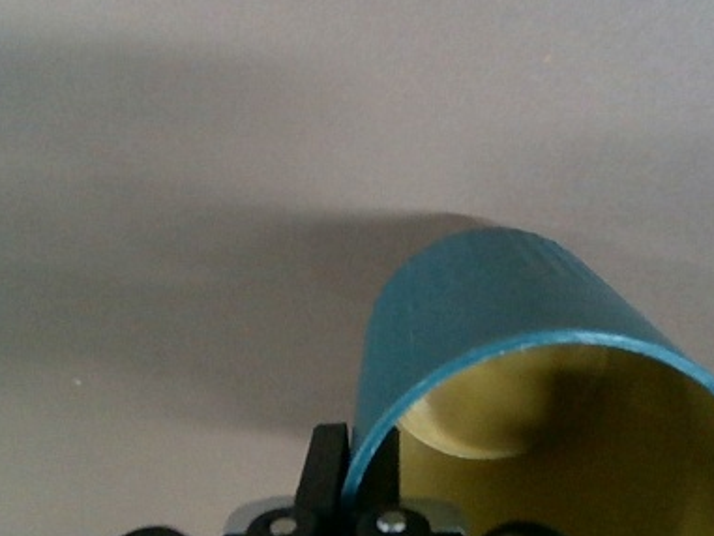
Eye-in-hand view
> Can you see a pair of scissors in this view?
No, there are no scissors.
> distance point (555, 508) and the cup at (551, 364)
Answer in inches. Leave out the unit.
1.6
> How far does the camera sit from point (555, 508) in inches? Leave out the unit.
7.8
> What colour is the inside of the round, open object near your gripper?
The inside is yellow.
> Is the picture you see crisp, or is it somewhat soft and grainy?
It is somewhat soft and grainy.
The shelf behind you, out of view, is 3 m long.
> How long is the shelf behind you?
3 m
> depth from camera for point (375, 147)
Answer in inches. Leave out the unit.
8.9
